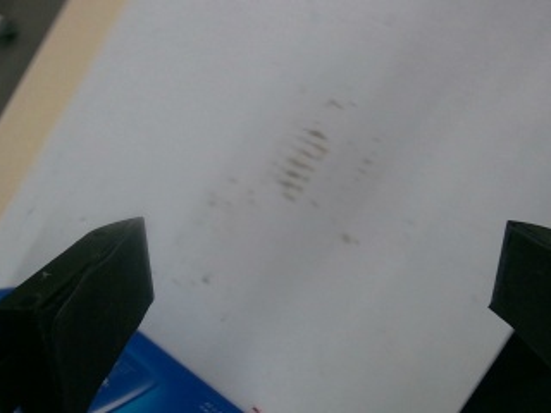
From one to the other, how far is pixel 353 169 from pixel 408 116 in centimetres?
7.1

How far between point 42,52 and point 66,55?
37mm

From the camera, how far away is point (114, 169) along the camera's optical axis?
1.324 feet

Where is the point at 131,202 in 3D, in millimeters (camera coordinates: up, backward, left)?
(4, -397, 152)

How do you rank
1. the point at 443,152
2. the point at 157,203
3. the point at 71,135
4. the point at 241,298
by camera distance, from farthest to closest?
1. the point at 71,135
2. the point at 157,203
3. the point at 241,298
4. the point at 443,152

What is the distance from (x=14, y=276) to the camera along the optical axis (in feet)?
1.385

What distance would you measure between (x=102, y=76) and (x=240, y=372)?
346mm

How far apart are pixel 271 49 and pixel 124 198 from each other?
0.218 m

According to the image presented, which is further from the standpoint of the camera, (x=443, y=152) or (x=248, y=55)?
(x=248, y=55)

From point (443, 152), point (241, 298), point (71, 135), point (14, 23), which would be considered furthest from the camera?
point (14, 23)

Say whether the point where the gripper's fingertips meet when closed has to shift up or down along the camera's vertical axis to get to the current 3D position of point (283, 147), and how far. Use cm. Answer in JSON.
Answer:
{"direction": "up", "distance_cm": 6.6}

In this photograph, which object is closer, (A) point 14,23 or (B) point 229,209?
(B) point 229,209

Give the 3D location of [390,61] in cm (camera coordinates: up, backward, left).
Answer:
(13.8, -35.1, -10.8)

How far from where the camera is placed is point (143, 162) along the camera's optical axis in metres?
0.397

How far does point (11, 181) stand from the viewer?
0.436 meters

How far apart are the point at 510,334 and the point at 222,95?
347 mm

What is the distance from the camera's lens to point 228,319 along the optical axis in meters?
0.367

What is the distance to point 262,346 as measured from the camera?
0.358m

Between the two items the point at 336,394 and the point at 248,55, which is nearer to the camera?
the point at 336,394

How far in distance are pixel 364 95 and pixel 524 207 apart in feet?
0.570

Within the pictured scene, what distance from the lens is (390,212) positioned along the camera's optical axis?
13.47 inches

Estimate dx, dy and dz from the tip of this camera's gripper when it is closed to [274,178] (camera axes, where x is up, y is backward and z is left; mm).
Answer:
(35, -253, 13)

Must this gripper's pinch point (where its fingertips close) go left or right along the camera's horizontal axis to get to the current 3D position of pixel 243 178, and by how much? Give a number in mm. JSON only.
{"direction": "left", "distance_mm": 43}

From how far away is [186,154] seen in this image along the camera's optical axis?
0.387 m

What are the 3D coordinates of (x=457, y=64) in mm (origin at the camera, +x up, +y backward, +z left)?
(131, -339, -167)

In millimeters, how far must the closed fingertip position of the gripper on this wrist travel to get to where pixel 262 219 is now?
254

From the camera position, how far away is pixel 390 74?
0.350 m
